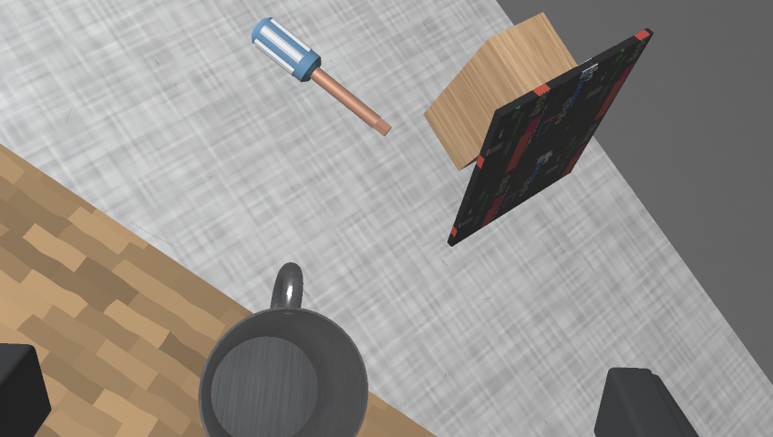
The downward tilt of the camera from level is 68°.
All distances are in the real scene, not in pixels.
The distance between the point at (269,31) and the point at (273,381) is 21.9 cm.
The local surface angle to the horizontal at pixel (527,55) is 0°.
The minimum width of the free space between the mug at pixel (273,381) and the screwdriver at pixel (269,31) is 12.1 cm.
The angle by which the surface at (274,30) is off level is 7°.
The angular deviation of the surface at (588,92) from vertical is 19°.
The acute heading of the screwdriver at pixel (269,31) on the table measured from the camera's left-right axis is 35°.
